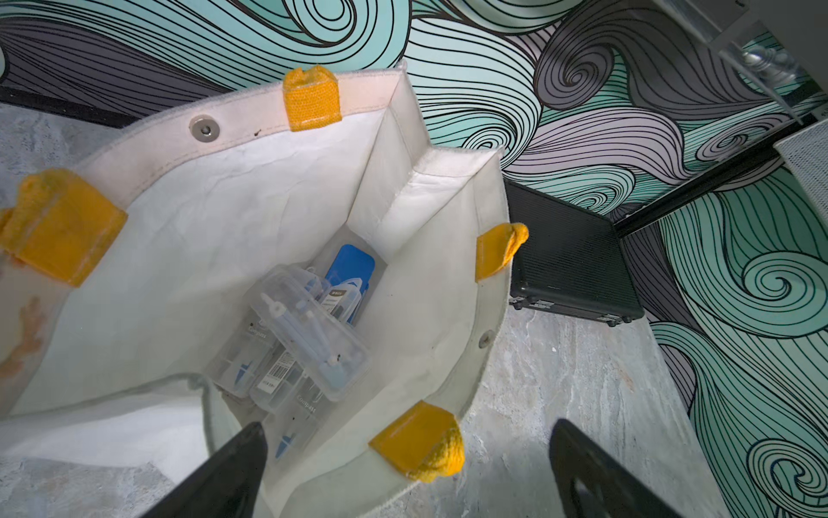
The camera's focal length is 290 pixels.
**Question:** The gripper should point straight at the canvas bag at pixel (237, 203). How far must it move in each in-plane direction (metres)?
**Answer:** 0.129 left, then 0.028 up

**Question:** What is the forward (approach-axis) distance from the jaw tips to the canvas bag at pixel (237, 203) (metres)? Leave out the unit.
**Answer:** 0.152

